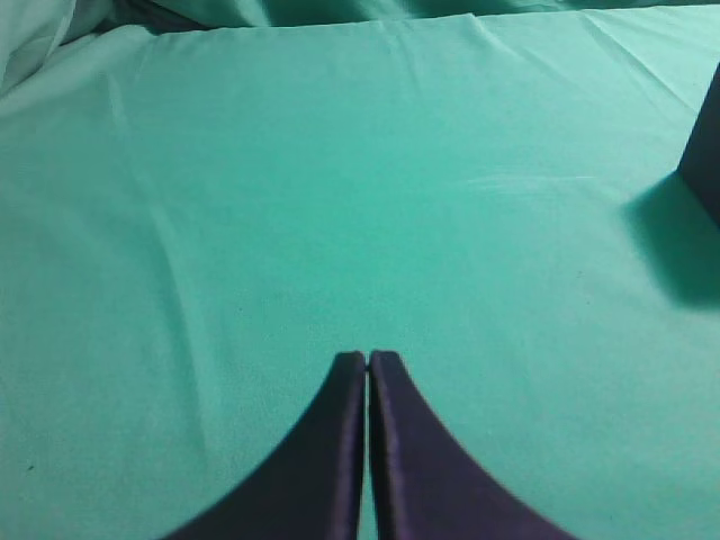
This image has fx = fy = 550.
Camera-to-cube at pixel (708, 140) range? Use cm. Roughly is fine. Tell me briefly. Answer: Around 35 centimetres.
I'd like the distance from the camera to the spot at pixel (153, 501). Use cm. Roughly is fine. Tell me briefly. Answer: Approximately 24 centimetres.
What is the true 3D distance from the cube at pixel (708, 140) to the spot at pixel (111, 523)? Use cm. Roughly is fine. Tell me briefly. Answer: About 39 centimetres.
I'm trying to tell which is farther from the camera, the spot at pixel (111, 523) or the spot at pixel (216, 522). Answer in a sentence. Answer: The farther one is the spot at pixel (111, 523).
